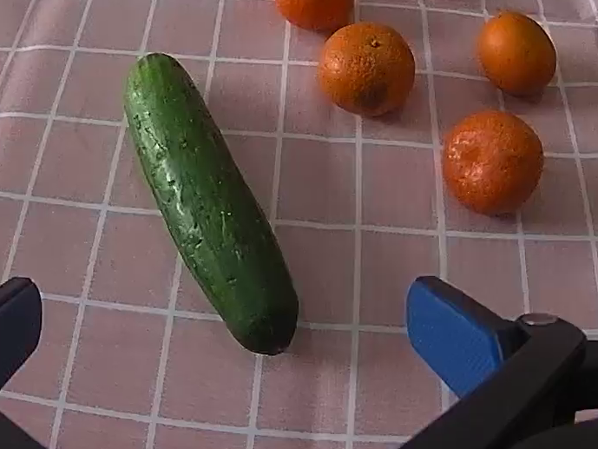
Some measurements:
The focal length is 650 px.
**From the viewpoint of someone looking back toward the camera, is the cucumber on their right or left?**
Right

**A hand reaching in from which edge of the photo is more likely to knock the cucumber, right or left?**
Left

